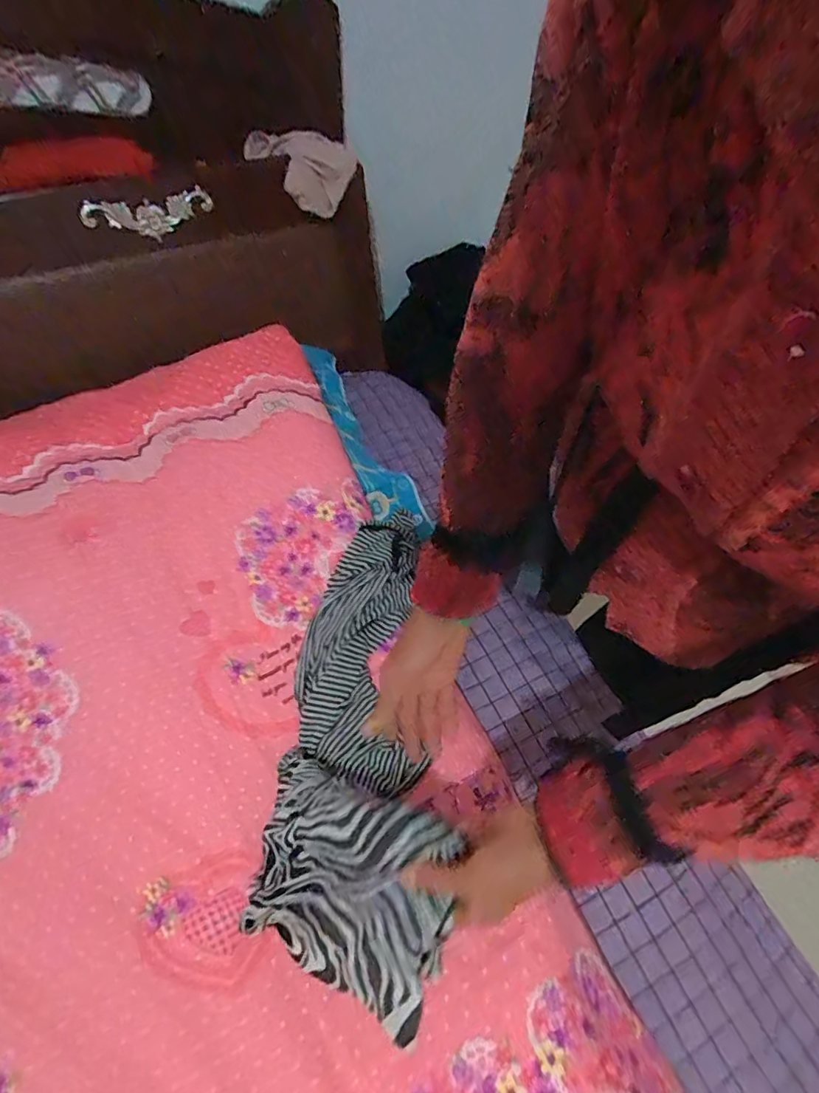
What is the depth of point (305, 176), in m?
0.849
